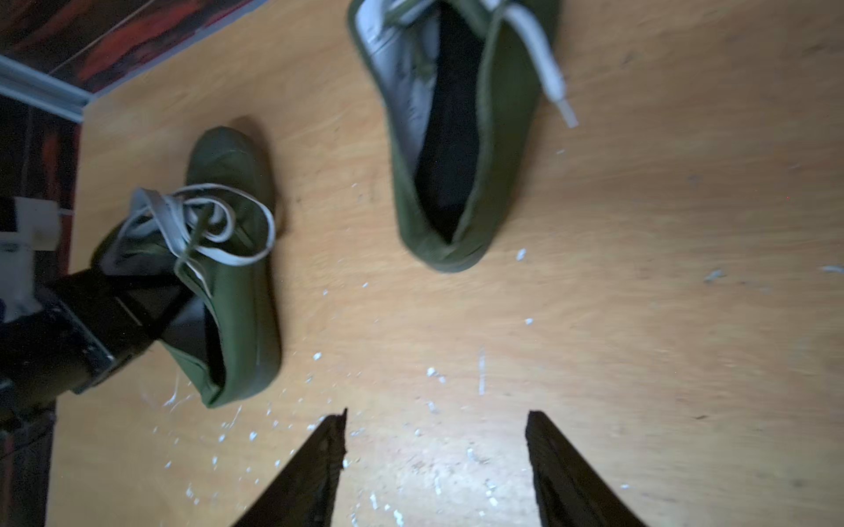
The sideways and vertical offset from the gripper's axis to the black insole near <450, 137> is two centimetres to the right and seven centimetres up.
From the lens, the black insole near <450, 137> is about twenty-two centimetres away.
